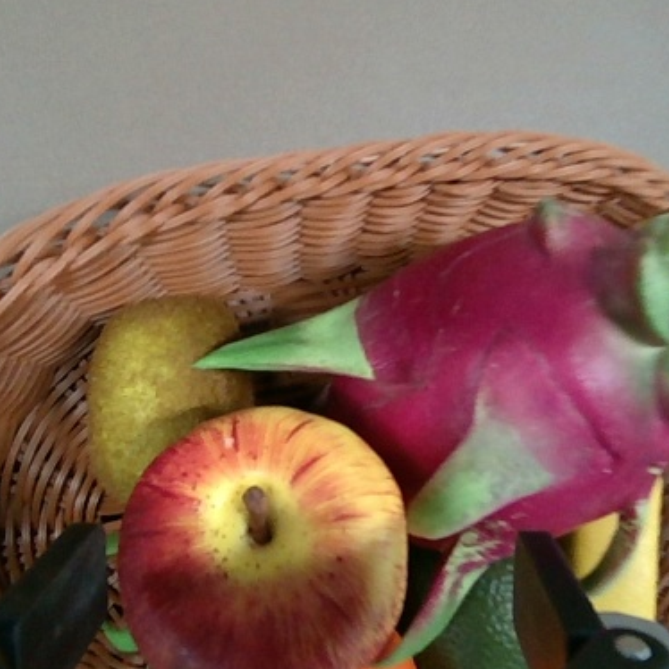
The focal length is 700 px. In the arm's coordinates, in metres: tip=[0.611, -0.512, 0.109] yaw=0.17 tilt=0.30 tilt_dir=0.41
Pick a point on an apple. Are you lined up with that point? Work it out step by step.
Apple: at (263, 546)
Going straight down, the gripper lands at: (310, 570)
Gap right in the picture ≈ -0.012 m
Gap up in the picture ≈ 0.009 m
Picture right, in the arm's axes = (cos(yaw), sin(yaw)) = (cos(0.17), sin(0.17)) = (0.986, 0.169)
Picture up, in the arm's axes = (-sin(yaw), cos(yaw)) = (-0.169, 0.986)
Move = gap right × picture right + gap up × picture up = -0.012 × (0.986, 0.169) + 0.009 × (-0.169, 0.986) = (-0.013, 0.007) m
Goal = tip + move = (0.611, -0.512) + (-0.013, 0.007) = (0.598, -0.505) m
Length of the move = √((-0.013)² + 0.007²) = 0.015 m
Lined up (within 0.02 m)? 0.015 < 0.02, so yes
